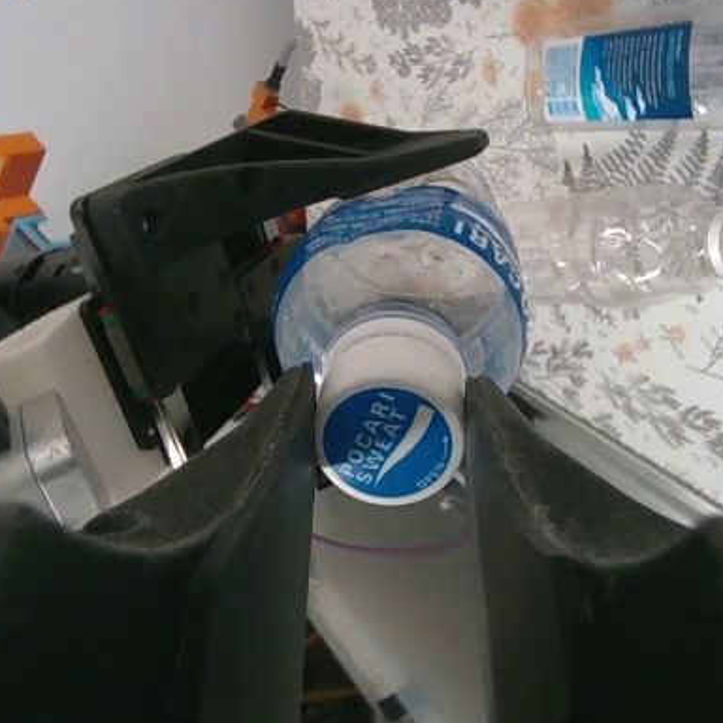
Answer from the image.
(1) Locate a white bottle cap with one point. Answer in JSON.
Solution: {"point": [388, 426]}
